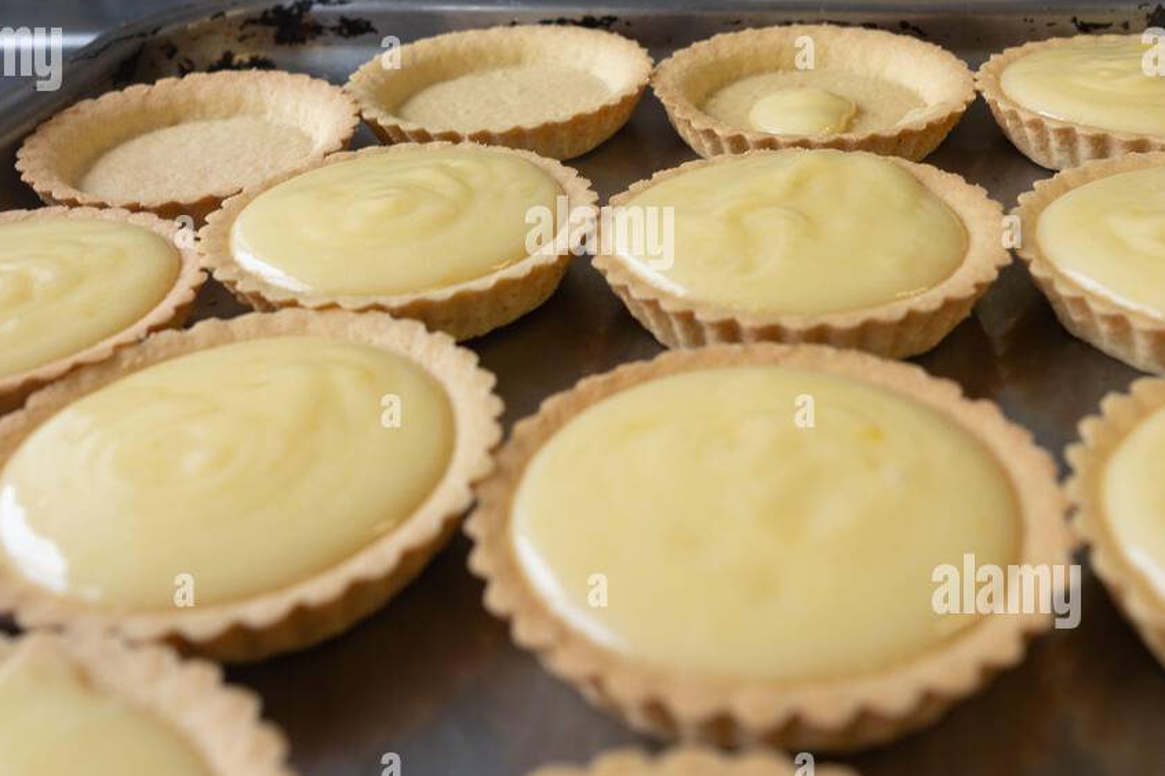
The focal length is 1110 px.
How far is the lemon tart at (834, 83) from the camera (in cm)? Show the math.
Edge pixels: (651, 87), (976, 91)
Physical size ~ 8.8 cm
Size in the image = sqrt((976 - 651)**2 + (91 - 87)**2) = 325 px
Distance from the camera = focal length * physical size / size in the image = 1110 * 8.8 / 325 = 30.1 cm
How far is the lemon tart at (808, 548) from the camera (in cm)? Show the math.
Edge pixels: (468, 556), (1072, 556)
Physical size ~ 8.7 cm
Size in the image = 1072 - 468 = 604 px
Distance from the camera = focal length * physical size / size in the image = 1110 * 8.7 / 604 = 16.0 cm
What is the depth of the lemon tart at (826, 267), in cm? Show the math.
Edge pixels: (596, 241), (1010, 262)
Physical size ~ 8.4 cm
Size in the image = sqrt((1010 - 596)**2 + (262 - 241)**2) = 415 px
Distance from the camera = focal length * physical size / size in the image = 1110 * 8.4 / 415 = 22.5 cm
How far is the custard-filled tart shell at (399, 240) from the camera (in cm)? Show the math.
Edge pixels: (220, 207), (572, 262)
Physical size ~ 7.3 cm
Size in the image = sqrt((572 - 220)**2 + (262 - 207)**2) = 356 px
Distance from the camera = focal length * physical size / size in the image = 1110 * 7.3 / 356 = 22.8 cm
